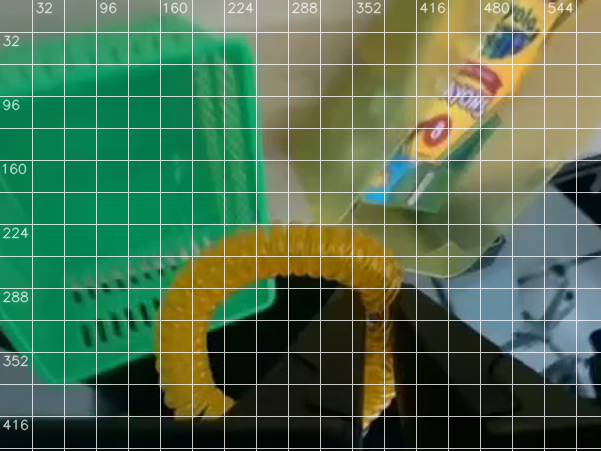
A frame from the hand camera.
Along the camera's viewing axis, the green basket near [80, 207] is 0.265 meters out.
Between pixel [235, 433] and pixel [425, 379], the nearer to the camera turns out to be pixel [235, 433].
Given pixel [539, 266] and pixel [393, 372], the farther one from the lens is pixel [539, 266].
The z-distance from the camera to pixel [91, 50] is 0.187 meters.
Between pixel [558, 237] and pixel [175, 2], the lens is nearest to pixel [175, 2].
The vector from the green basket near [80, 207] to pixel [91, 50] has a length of 0.100 meters.
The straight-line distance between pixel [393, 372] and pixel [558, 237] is 3.026 meters.
